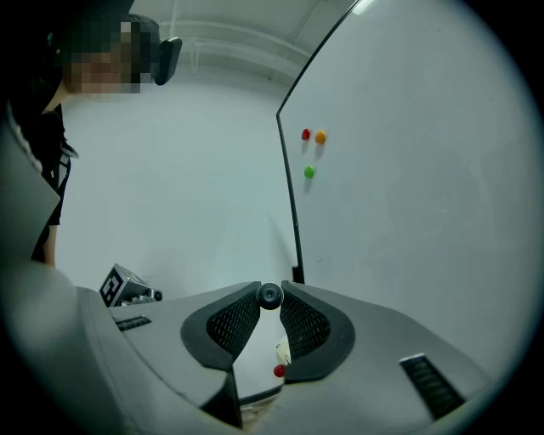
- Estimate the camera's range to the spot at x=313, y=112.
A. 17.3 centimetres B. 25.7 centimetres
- B.
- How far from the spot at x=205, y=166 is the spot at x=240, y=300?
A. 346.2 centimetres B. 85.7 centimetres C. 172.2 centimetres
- B.
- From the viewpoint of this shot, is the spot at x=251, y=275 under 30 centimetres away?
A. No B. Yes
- A.
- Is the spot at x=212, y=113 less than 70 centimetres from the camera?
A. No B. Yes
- A.
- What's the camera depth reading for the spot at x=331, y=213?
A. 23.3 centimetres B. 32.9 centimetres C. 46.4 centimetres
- A.
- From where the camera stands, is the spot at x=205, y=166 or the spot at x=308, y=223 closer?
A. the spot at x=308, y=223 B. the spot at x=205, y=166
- A.
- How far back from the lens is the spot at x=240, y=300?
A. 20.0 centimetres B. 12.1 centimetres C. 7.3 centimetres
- C.
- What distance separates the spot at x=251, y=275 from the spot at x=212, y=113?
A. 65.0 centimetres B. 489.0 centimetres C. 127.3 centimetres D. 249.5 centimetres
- C.
